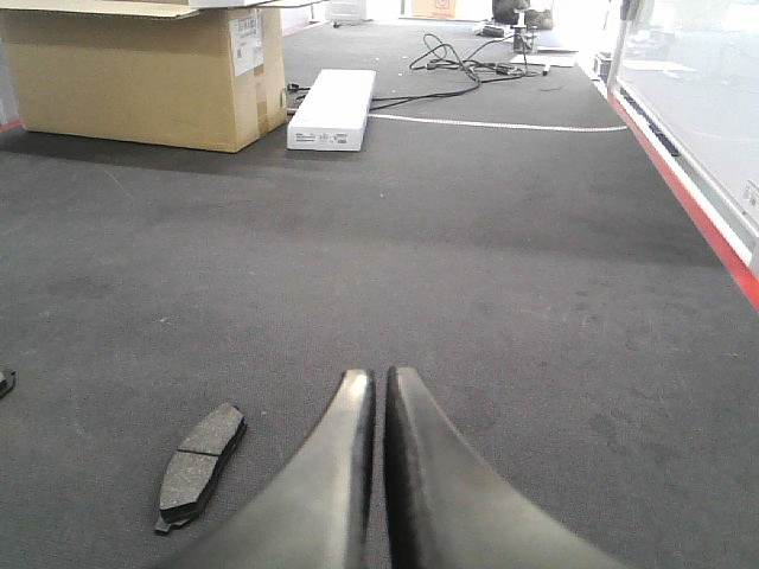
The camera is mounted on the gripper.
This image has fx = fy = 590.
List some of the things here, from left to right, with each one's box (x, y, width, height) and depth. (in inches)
1. brown cardboard box: [0, 0, 286, 152], 40.5 in
2. dark gray brake pad: [155, 403, 90, 130], 15.9 in
3. white box: [287, 70, 89, 81], 45.3 in
4. black cable: [287, 33, 251, 78], 86.4 in

